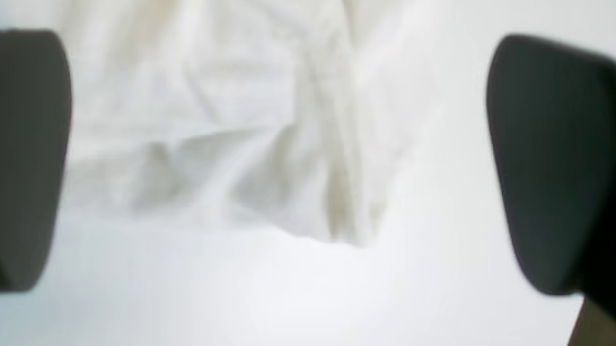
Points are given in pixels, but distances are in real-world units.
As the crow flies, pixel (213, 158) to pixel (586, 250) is 143 millimetres.
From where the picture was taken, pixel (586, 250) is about 80 millimetres away.
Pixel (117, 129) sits 185 millimetres from the camera.
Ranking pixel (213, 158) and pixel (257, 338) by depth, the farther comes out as pixel (257, 338).
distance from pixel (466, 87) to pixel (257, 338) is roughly 134 millimetres
